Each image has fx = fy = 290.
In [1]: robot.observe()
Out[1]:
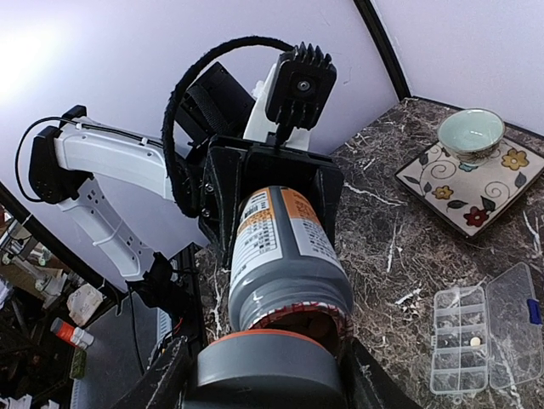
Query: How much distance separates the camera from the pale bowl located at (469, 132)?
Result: 16.0 inches
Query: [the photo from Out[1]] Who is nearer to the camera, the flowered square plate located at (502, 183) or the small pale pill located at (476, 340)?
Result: the small pale pill
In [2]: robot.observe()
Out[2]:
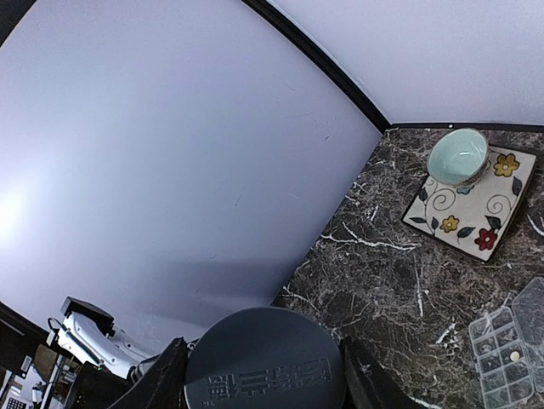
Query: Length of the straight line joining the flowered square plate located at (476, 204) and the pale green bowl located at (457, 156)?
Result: 3.8 inches
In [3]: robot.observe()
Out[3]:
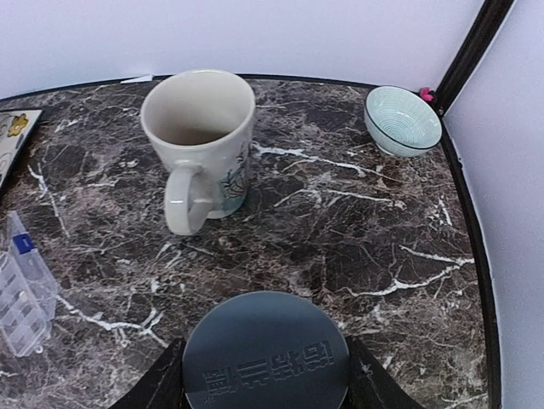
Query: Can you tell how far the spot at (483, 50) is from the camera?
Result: 13.2 inches
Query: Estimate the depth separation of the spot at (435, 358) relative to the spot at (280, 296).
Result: 6.6 inches
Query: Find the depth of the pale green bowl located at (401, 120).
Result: 14.6 inches
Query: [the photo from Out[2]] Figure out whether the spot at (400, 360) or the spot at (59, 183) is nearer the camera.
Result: the spot at (400, 360)
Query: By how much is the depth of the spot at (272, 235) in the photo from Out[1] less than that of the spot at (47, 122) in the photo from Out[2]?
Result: 15.3 inches
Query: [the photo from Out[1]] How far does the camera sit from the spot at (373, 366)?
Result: 2.8 inches
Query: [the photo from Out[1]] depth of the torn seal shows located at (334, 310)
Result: 3.7 inches
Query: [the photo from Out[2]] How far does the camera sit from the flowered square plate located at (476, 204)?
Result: 15.6 inches
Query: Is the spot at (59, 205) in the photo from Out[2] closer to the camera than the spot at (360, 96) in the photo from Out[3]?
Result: no
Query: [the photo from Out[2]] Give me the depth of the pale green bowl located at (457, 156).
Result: 17.2 inches
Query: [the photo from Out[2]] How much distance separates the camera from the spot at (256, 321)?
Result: 3.4 inches
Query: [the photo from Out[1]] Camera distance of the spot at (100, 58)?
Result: 19.8 inches
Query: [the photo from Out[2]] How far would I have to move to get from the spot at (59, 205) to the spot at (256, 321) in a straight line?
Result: 25.9 inches
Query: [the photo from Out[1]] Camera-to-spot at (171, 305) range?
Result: 21.0 inches
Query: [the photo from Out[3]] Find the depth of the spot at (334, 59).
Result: 17.0 inches
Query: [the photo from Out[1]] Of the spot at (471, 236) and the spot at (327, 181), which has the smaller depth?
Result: the spot at (327, 181)
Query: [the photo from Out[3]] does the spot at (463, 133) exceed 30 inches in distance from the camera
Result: no
